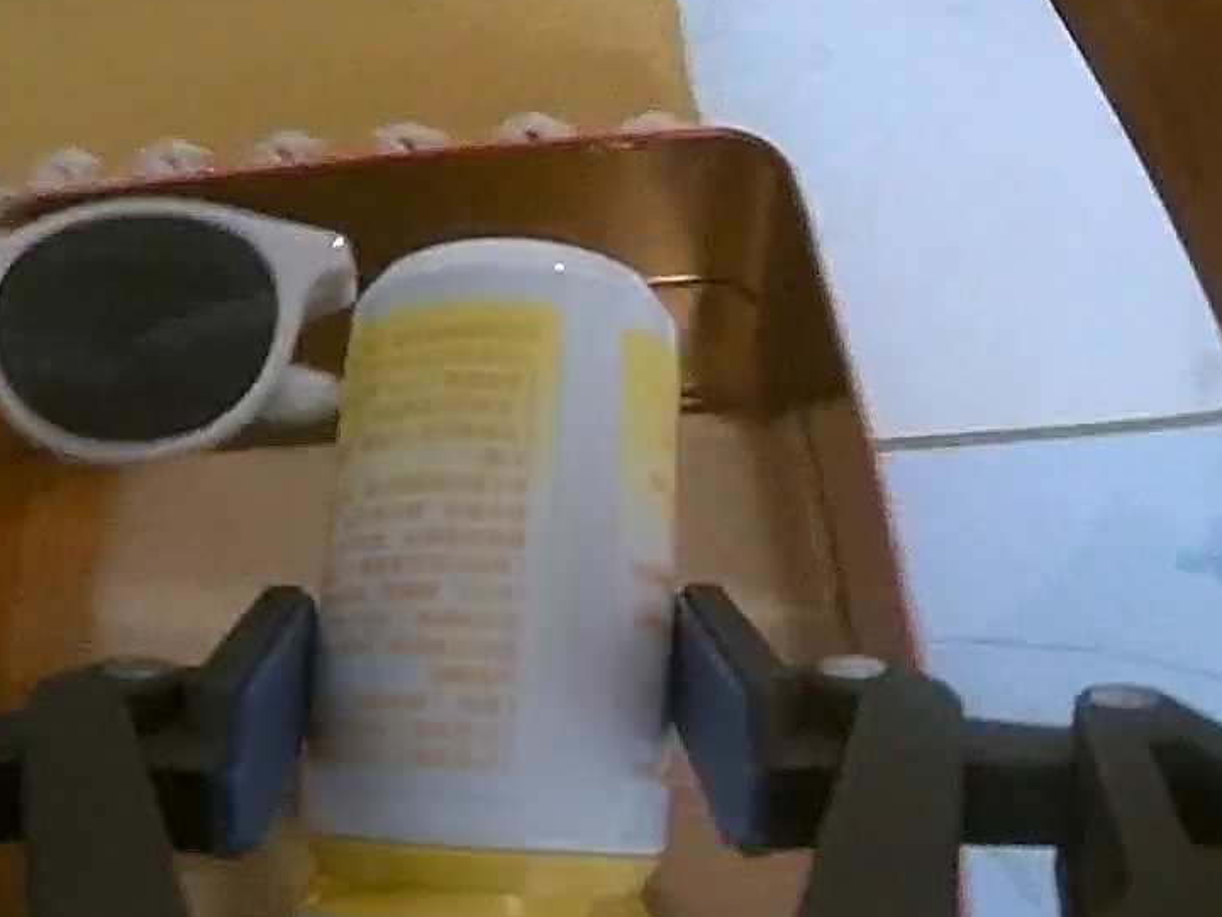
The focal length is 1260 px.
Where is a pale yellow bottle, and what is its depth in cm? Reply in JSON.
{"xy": [483, 804], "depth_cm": 11.4}
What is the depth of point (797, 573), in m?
0.26
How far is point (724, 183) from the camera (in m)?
0.27
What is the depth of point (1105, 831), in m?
0.07
